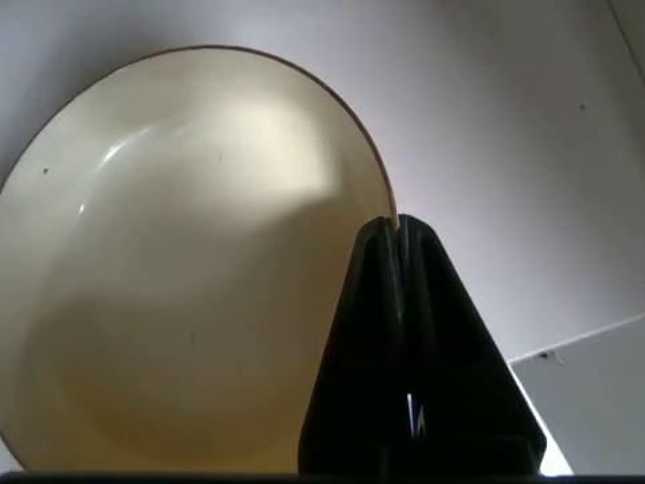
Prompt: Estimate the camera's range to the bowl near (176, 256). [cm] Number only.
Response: 16.9

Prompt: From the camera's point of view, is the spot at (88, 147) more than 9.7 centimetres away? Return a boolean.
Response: true

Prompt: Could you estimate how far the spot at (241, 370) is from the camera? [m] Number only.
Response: 0.162

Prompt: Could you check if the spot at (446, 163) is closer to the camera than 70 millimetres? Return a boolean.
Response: false

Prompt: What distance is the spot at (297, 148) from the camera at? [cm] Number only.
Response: 15.6

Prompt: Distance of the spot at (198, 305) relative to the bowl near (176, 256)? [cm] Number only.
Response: 2.0

